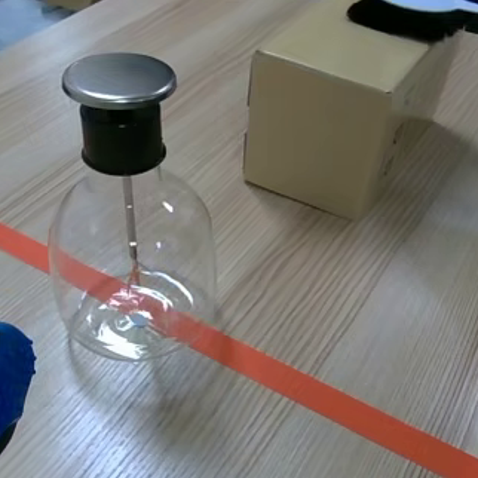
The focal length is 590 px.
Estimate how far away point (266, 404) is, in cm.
32.6
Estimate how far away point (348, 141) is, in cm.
39.0
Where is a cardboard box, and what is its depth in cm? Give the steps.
Position in the image: (333, 120)
Endpoints: (273, 190), (378, 31)
Apparent size = √((378 − 273)² + (190 − 31)²) = 191 px
True size ≈ 12.9 cm
Distance from the camera = focal length × true size / apparent size = 590 × 12.9 / 191 = 39.8 cm
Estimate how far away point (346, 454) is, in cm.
30.7
